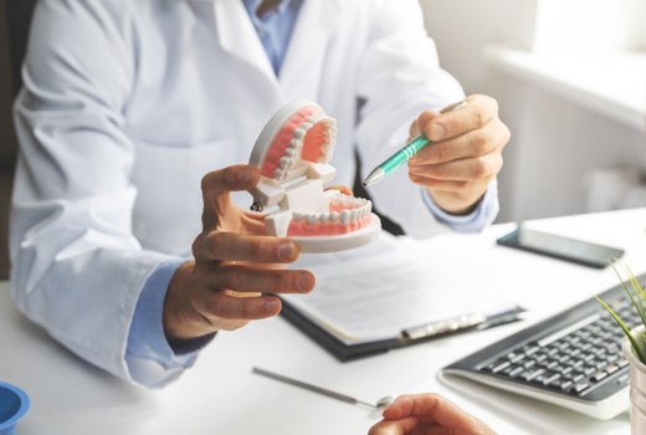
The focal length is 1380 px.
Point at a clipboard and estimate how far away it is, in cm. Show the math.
Location: (396, 296)
Endpoints: (282, 311), (511, 298)
Size in the image = sqrt((511 - 282)**2 + (311 - 298)**2) = 229 px
Physical size ~ 25.8 cm
Distance = focal length * physical size / size in the image = 1380 * 25.8 / 229 = 155.5 cm
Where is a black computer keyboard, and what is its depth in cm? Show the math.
Location: (563, 358)
Endpoints: (441, 373), (640, 323)
Size in the image = sqrt((640 - 441)**2 + (373 - 323)**2) = 205 px
Physical size ~ 20.2 cm
Distance = focal length * physical size / size in the image = 1380 * 20.2 / 205 = 136.0 cm
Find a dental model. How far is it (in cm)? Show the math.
Location: (306, 182)
Endpoints: (276, 113), (337, 250)
Size in the image = sqrt((337 - 276)**2 + (250 - 113)**2) = 150 px
Physical size ~ 11.7 cm
Distance = focal length * physical size / size in the image = 1380 * 11.7 / 150 = 107.6 cm
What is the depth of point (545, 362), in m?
1.357
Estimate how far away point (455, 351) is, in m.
1.447
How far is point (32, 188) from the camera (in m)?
1.546
